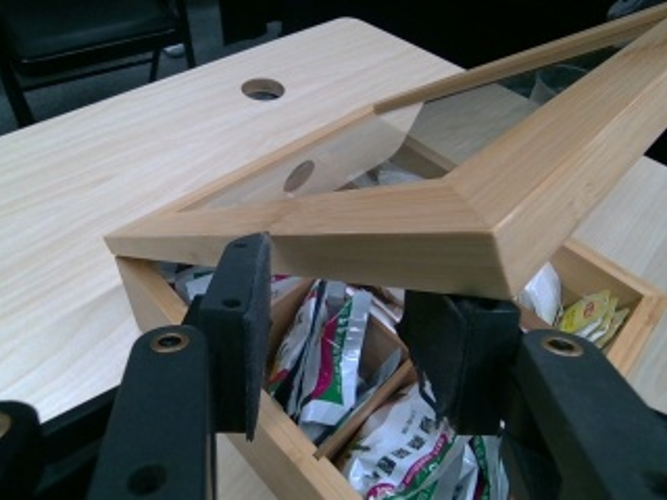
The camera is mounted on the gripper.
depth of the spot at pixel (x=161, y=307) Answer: 225 mm
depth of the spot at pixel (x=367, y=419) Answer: 218 mm
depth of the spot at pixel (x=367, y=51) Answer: 609 mm
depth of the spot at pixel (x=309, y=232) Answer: 104 mm
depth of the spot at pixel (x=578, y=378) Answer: 66 mm
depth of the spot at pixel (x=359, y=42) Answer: 622 mm
